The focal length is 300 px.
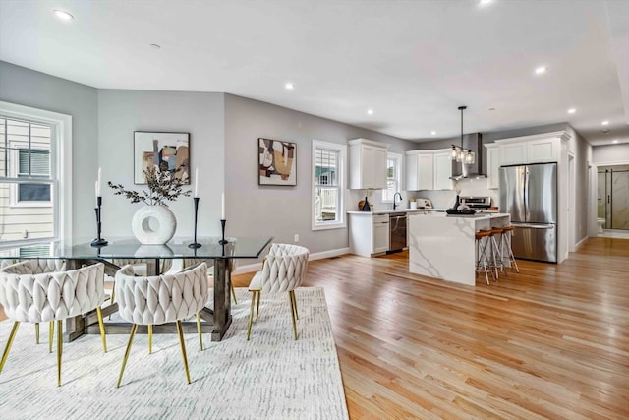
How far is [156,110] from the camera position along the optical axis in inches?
166

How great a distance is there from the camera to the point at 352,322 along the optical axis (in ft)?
9.37

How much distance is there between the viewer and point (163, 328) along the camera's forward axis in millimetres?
2414

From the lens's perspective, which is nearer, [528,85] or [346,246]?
[528,85]

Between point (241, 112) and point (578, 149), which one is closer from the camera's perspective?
point (241, 112)

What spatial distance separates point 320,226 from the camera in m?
5.71

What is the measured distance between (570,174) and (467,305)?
5047 mm

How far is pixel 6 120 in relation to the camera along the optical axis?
3404 millimetres

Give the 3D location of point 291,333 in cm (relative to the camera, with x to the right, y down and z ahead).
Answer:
(-20, 105, 259)

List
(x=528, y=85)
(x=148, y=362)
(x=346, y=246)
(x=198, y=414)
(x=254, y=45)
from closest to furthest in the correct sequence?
(x=198, y=414) < (x=148, y=362) < (x=254, y=45) < (x=528, y=85) < (x=346, y=246)

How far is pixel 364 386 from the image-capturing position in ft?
6.18

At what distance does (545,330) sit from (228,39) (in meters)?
3.89

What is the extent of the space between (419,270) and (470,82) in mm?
2669

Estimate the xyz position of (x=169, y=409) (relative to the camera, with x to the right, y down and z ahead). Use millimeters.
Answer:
(-789, 1086, 1658)

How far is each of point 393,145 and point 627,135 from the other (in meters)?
5.32

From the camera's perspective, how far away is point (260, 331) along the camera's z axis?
104 inches

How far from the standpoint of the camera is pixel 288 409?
1.66 metres

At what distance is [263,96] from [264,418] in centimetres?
406

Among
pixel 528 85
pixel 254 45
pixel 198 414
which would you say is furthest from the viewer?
pixel 528 85

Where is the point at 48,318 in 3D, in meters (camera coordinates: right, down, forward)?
(-1.63, 0.66, 1.86)

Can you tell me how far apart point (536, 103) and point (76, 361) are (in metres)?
6.30

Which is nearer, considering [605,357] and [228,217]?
[605,357]

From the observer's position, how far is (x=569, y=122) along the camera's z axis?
5812mm
